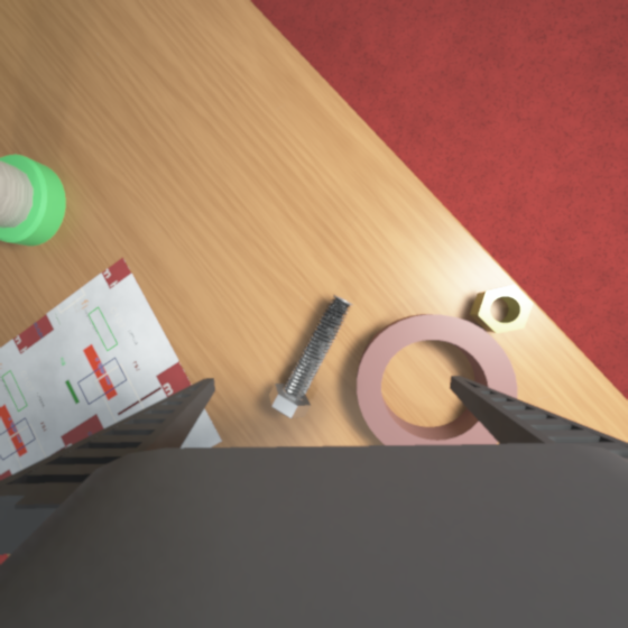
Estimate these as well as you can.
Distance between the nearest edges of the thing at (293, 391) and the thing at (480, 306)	9.3 cm
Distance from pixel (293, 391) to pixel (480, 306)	16.0 cm
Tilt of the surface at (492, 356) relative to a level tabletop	0 deg
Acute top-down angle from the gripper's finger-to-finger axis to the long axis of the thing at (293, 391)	62 deg
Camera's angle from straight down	10 deg
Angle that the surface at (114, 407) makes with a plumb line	90 deg
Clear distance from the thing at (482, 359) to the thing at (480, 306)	0.6 cm
